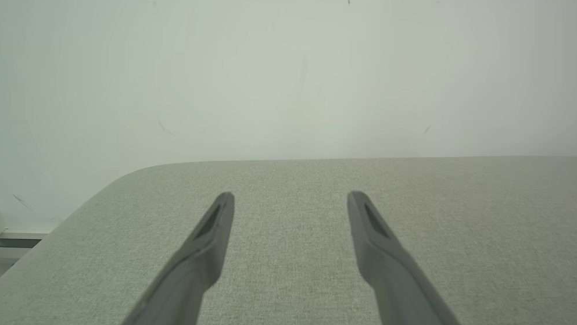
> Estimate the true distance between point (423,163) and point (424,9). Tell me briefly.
Straight-line distance, point (423,163) to point (424,9): 31.7 cm.
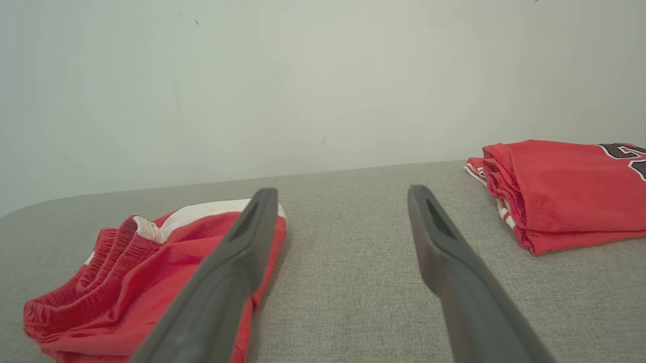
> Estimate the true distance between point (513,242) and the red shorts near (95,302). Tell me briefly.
Straight-line distance, point (513,242) to the red shorts near (95,302): 34.0 cm.
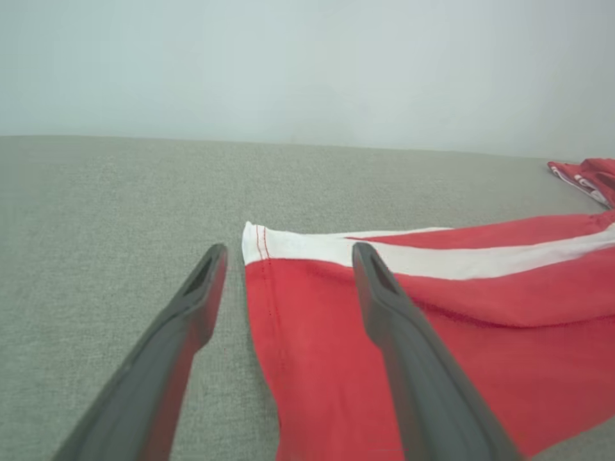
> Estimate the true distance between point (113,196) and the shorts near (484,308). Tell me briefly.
Straight-line distance, point (113,196) to the shorts near (484,308): 31.1 cm.
